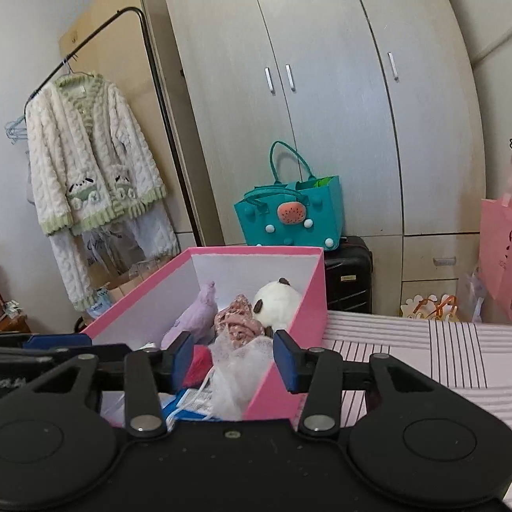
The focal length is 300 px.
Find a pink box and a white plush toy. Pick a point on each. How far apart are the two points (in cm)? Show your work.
Pink box: at (138, 320), depth ~ 35.2 cm
White plush toy: at (278, 301), depth ~ 33.8 cm
Offset in the image plane ~ 17.3 cm
Depth offset = 35.2 - 33.8 = 1.4 cm
Distance = sqrt(offset in the image plane**2 + depth offset**2) = sqrt(17.3**2 + 1.4**2) = 17.4 cm
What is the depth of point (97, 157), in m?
1.03
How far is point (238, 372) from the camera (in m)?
0.23
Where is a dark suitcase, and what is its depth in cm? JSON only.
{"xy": [348, 264], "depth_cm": 83.8}
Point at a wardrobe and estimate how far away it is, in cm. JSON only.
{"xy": [368, 86], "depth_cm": 74.1}
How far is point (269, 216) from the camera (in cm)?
87.8
